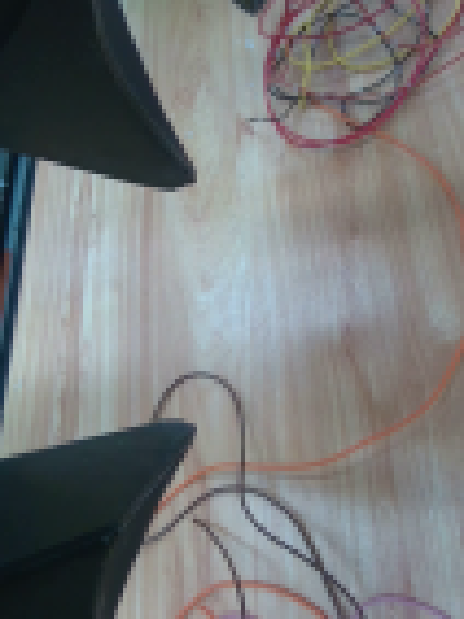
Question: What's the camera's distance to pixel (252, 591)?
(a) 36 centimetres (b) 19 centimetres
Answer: b

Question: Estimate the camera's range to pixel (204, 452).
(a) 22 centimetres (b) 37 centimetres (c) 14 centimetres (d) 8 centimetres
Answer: a

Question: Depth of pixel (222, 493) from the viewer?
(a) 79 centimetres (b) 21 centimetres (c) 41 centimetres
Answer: b

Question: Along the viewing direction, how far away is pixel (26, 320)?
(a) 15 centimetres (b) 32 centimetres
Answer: b

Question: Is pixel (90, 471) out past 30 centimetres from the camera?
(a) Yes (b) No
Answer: b

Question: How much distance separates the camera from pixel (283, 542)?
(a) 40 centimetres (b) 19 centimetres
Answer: b

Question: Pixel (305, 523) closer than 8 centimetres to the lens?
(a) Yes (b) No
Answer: b

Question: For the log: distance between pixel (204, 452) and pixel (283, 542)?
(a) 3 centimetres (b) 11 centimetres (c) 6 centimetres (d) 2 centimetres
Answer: c

